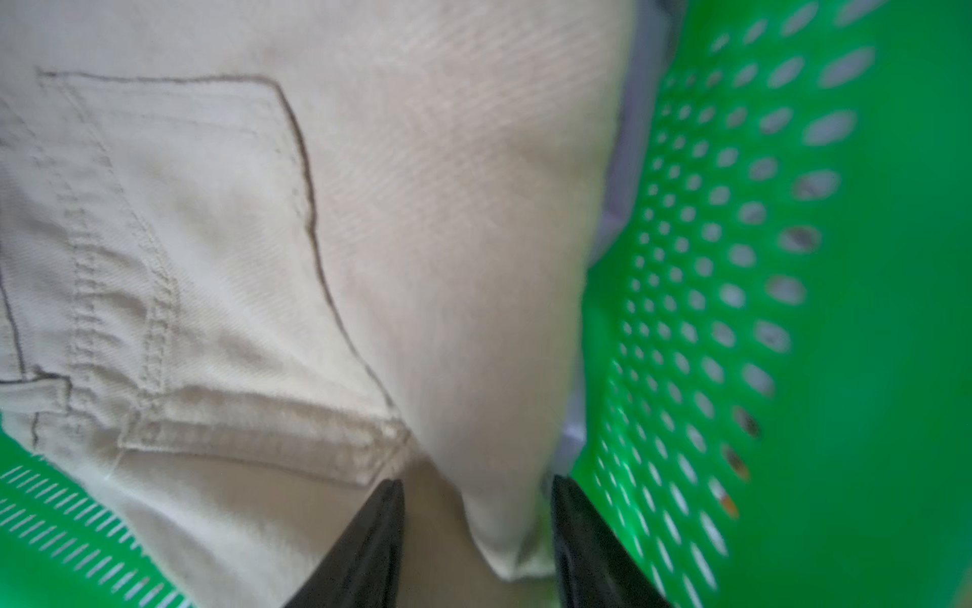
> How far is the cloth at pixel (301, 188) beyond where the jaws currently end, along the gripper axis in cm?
2.3 centimetres.
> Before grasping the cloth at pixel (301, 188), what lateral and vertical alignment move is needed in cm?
4.4 centimetres to the left; 7.4 centimetres up.
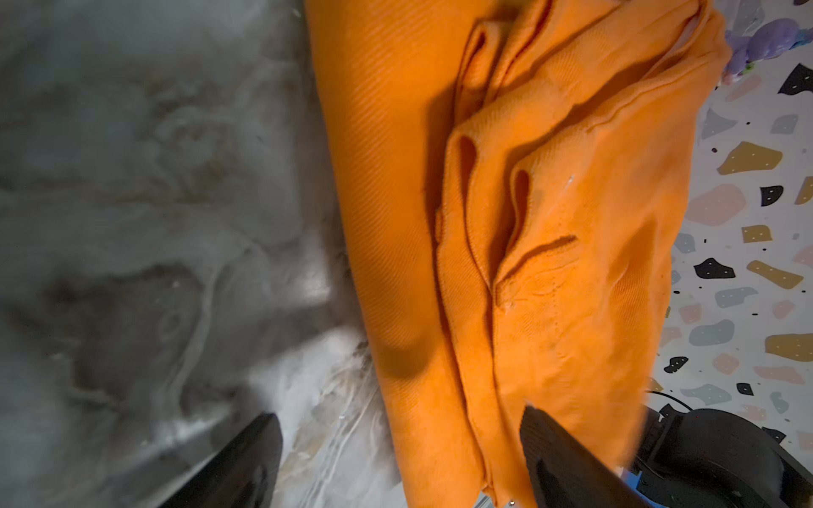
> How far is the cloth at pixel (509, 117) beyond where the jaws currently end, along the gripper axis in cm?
3.9 centimetres.
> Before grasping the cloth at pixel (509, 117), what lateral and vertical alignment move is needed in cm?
3.4 centimetres to the right; 8.5 centimetres up.
